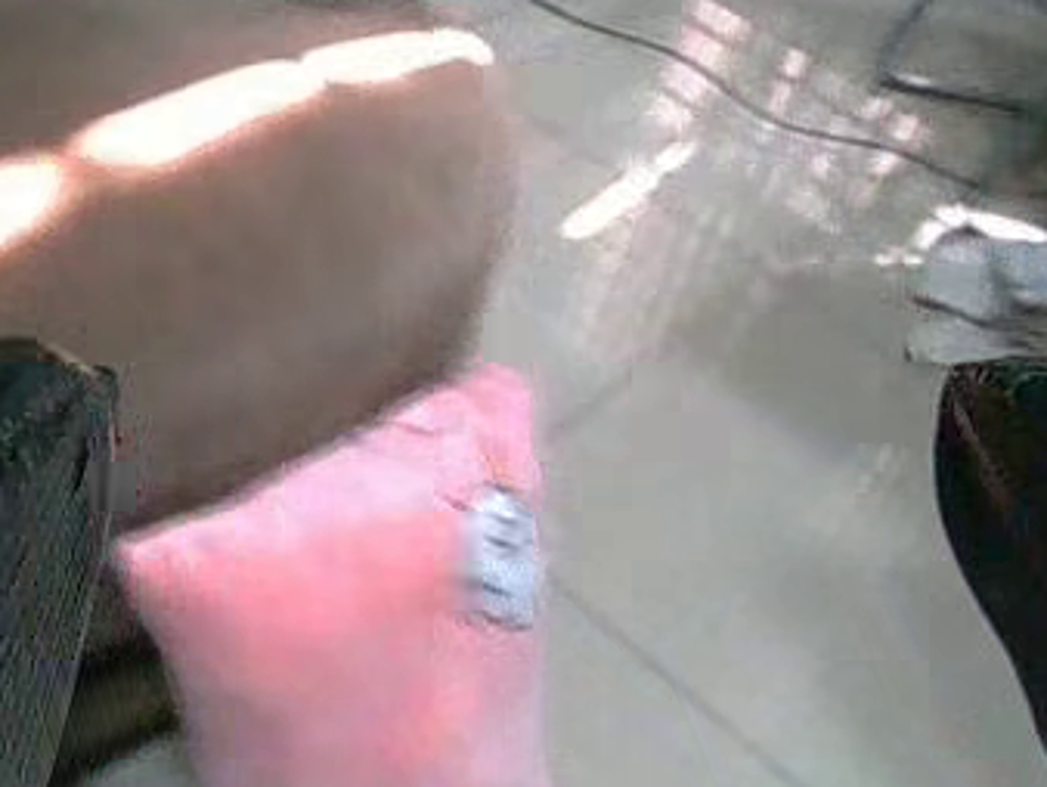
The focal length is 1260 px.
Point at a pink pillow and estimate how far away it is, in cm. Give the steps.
Location: (373, 763)
Endpoints: (195, 767), (542, 673)
Size in the image = sqrt((542 - 195)^2 + (767 - 673)^2) = 360 px
Real size: about 20.0 cm
Distance from the camera = focal length * real size / size in the image = 1260 * 20.0 / 360 = 70.0 cm
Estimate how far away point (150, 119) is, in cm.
71.9
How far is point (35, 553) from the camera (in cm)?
8.3
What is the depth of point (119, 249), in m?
0.642
